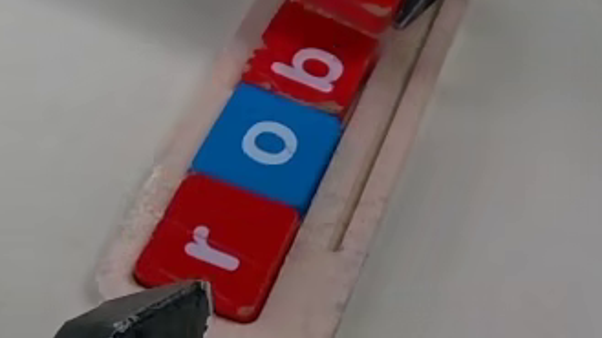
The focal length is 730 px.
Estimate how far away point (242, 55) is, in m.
0.21
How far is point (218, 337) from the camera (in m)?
0.17
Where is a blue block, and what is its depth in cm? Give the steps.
Location: (268, 147)
Endpoints: (214, 125), (325, 167)
Size in the image = sqrt((325 - 214)^2 + (167 - 125)^2) = 119 px
Real size: about 3.2 cm
Distance from the camera = focal length * real size / size in the image = 730 * 3.2 / 119 = 19.6 cm
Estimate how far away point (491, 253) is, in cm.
19.6
